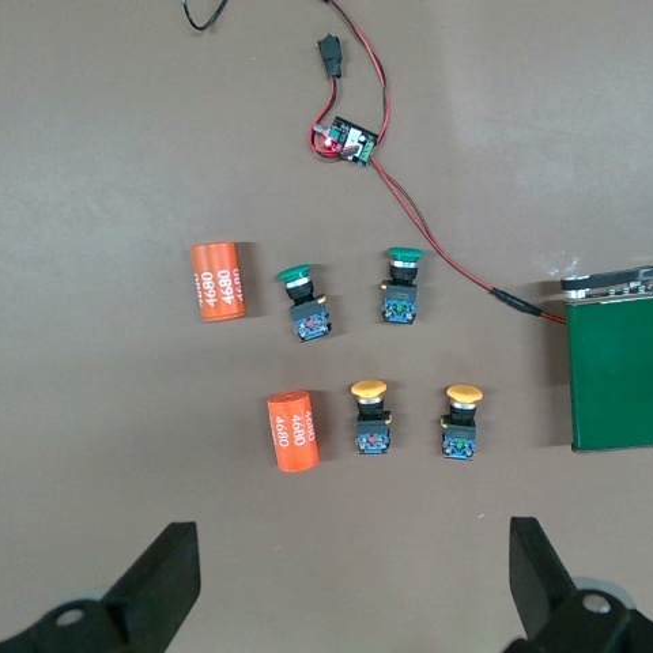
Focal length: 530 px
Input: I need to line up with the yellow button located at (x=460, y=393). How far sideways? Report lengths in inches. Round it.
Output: 3 right
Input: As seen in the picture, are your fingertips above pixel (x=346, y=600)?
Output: yes
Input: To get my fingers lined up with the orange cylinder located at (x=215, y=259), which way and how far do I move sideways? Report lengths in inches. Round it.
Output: 7 left
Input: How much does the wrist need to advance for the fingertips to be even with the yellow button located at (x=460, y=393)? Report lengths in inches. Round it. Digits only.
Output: 16
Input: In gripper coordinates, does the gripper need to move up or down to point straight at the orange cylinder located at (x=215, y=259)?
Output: up
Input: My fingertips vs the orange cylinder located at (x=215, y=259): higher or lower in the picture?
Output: lower
